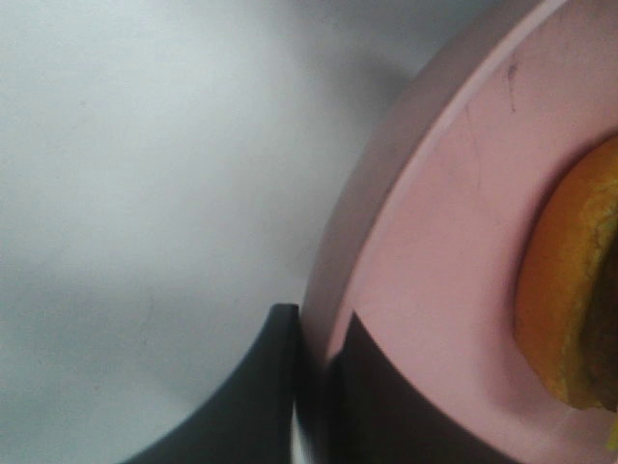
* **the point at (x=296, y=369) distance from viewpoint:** 97 mm
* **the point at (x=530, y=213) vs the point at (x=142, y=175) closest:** The point at (x=530, y=213)
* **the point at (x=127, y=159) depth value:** 196 mm
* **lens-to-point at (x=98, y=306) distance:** 206 mm
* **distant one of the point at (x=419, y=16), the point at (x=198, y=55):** The point at (x=419, y=16)
